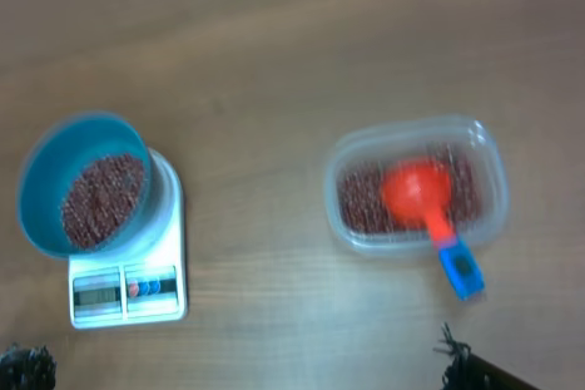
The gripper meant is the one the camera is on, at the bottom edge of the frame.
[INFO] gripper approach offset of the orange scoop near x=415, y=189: 30 cm.
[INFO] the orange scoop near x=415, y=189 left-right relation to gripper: Right.
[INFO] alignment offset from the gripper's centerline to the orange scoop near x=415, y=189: Right by 16 cm / down by 6 cm.
